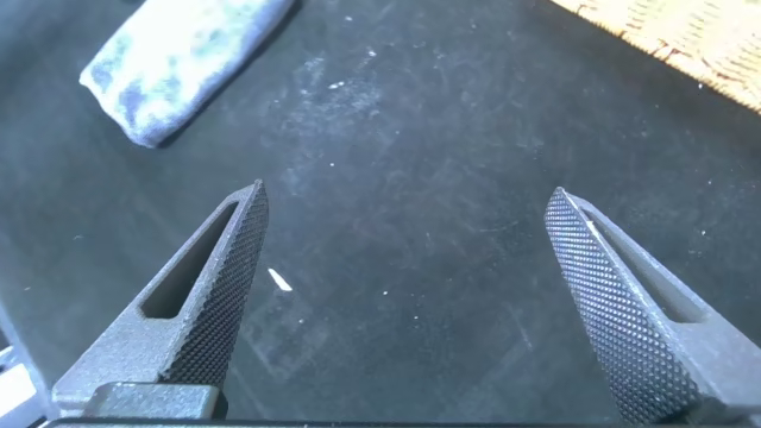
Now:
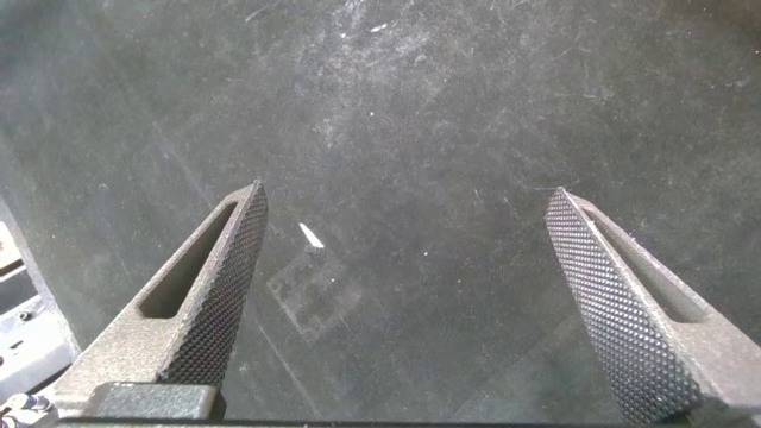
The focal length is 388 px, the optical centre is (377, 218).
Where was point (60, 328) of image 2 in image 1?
[32, 381]
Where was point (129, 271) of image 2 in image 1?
[104, 320]
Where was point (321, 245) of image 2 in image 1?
[289, 288]
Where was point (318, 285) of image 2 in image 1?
[287, 327]
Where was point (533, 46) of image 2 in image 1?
[472, 102]
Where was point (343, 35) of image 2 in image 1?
[303, 91]
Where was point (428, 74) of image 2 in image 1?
[382, 127]
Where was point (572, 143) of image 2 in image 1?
[509, 188]
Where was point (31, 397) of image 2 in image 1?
out of view
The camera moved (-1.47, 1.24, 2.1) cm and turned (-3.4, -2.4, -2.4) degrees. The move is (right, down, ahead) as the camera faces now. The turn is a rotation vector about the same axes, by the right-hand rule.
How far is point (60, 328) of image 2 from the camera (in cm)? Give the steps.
Match in image 1: (32, 381)
Lens distortion: small
Without the rotation = (32, 381) rotated by (3.4, 2.4, 2.4) degrees = (61, 336)
Shift in y = 336 - 328 = 8 px, too small to triangulate
Depth by eye: about 30.2 cm
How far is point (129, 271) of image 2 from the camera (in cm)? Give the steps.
Match in image 1: (104, 320)
Lens distortion: small
Without the rotation = (104, 320) rotated by (3.4, 2.4, 2.4) degrees = (127, 283)
Shift in y = 283 - 271 = 12 px
Pixels from centre = 283 - 218 = 65 px
Depth = (focal length * move down - pixels from centre * move ahead) / shift = (388 * 1.24 - 65 * 2.1) / 12 = (481.12 - 136.5) / 12 = 344.62 / 12 = 28.7 cm
